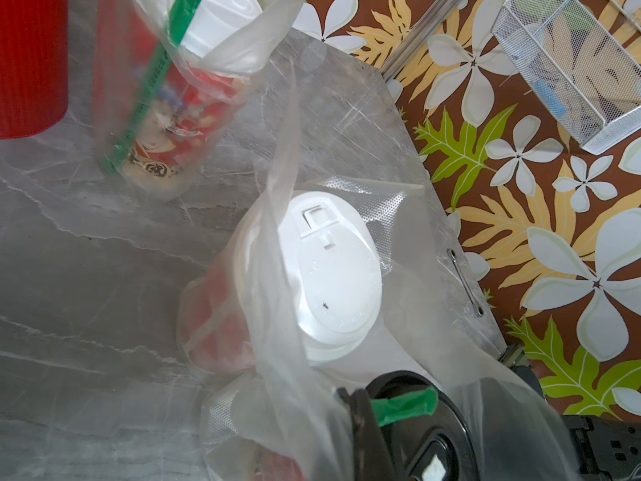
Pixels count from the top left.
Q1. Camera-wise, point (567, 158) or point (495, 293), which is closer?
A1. point (567, 158)

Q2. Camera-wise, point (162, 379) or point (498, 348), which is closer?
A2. point (162, 379)

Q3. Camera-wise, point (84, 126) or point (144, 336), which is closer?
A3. point (144, 336)

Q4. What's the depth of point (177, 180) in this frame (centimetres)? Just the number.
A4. 30.2

